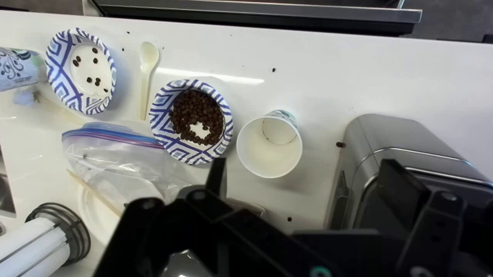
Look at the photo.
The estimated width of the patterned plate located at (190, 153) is 15 centimetres.
